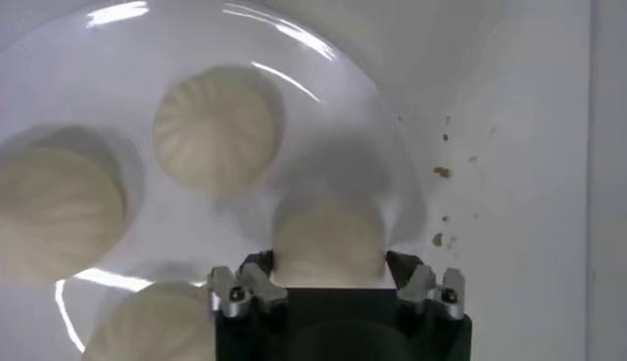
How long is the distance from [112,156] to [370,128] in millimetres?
186

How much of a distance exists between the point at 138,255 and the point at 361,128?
0.185 meters

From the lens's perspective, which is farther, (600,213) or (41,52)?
(600,213)

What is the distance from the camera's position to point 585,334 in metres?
0.293

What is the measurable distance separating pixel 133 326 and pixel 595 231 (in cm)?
39.5

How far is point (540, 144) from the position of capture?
290 mm

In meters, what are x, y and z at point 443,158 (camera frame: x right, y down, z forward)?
(0.107, -0.020, 0.271)

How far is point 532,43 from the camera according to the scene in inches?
11.51

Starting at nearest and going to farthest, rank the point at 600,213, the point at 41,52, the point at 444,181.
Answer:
the point at 41,52 → the point at 444,181 → the point at 600,213

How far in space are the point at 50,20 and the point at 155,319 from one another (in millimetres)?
210

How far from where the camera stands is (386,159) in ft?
0.831

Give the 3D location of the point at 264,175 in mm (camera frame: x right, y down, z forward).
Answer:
(-39, -5, 237)

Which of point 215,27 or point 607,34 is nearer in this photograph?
point 215,27

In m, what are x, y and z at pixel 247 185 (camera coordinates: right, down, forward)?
(-0.050, 0.003, 0.230)

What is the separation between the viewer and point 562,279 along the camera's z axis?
0.952 ft

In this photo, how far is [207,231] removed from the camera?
0.229m

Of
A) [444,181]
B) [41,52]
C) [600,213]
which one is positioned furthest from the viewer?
[600,213]

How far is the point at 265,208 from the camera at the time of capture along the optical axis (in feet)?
0.779

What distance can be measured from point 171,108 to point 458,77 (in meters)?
0.232

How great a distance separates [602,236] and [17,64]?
0.485 meters

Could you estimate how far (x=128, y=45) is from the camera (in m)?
0.214

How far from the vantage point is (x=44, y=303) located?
0.208 m

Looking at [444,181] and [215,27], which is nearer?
[215,27]
